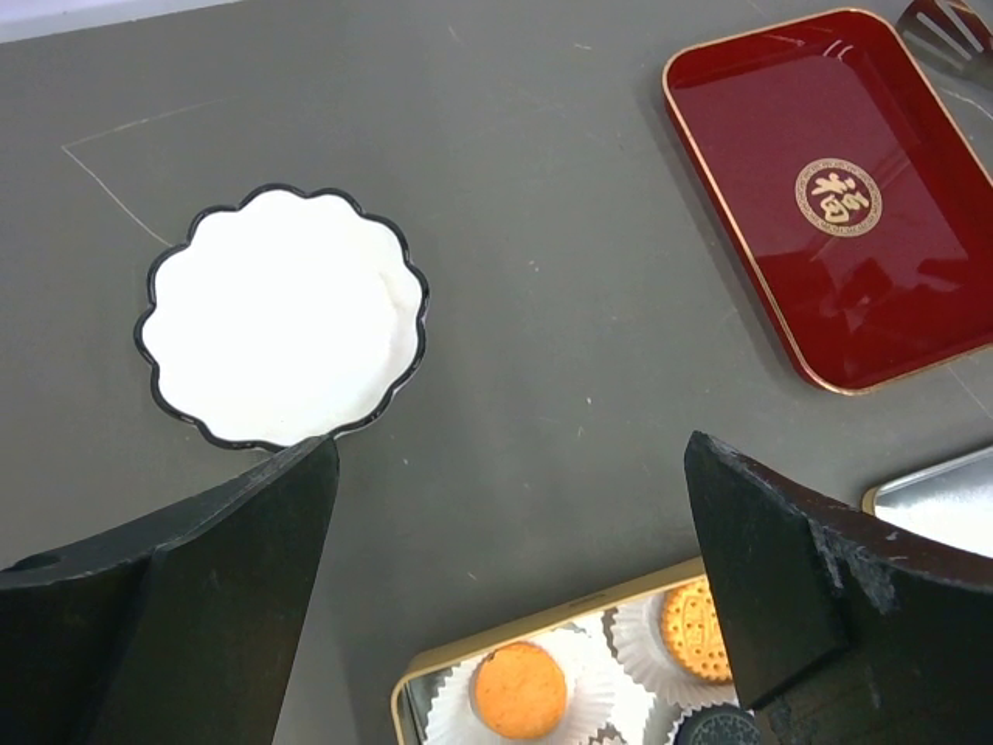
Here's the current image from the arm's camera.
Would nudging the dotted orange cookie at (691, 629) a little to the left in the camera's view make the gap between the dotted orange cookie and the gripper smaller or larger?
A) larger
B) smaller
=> B
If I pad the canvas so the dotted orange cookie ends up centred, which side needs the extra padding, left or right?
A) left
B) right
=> B
